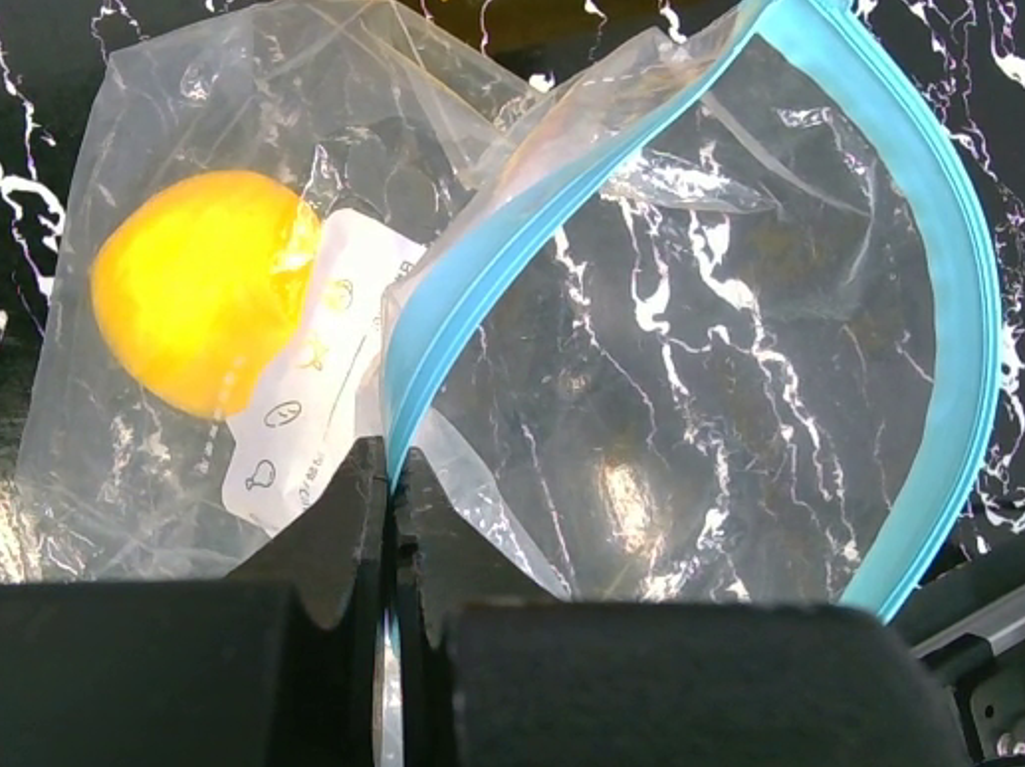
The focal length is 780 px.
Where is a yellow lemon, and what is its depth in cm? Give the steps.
Position in the image: (199, 280)
Edges: (122, 225), (290, 337)
Span in the image = sqrt((290 - 122)^2 + (337 - 225)^2) = 202 px
Actual span ≈ 6.9 cm
Depth = focal length * actual span / span in the image = 780 * 6.9 / 202 = 26.6 cm
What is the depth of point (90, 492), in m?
0.275
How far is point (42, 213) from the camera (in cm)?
28.0
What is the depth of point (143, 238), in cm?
25.9
